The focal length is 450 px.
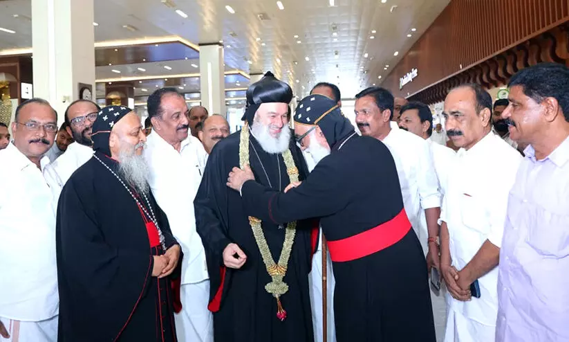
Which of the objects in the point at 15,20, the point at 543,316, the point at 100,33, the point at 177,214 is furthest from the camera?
the point at 100,33

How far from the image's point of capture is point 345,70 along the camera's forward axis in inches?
884

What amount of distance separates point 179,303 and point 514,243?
6.04 ft

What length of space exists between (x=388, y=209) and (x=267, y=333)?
983 mm

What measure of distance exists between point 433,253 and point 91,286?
89.7 inches

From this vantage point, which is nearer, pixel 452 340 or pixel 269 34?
pixel 452 340

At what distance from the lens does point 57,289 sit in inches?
94.3

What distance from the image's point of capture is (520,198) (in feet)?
6.10

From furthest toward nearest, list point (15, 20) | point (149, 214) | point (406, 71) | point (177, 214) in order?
point (406, 71), point (15, 20), point (177, 214), point (149, 214)

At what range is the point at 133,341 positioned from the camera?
2244 millimetres

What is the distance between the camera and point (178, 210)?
289cm

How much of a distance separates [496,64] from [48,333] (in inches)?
343

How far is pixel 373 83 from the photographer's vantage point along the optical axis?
27.9 m

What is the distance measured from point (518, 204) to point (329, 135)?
2.93 feet

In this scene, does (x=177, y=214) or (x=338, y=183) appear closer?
(x=338, y=183)

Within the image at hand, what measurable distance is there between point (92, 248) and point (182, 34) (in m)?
12.3

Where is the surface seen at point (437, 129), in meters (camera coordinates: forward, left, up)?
(11.04, -3.77, 1.03)

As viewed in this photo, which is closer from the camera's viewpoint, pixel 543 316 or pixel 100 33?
pixel 543 316

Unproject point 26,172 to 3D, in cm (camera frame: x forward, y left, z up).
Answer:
(239, 138, -1)

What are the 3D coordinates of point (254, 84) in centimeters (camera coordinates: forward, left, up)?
(270, 18, 52)

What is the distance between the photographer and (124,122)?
2.33 m

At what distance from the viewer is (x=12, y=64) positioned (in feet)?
40.1

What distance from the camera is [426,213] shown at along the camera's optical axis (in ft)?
11.2
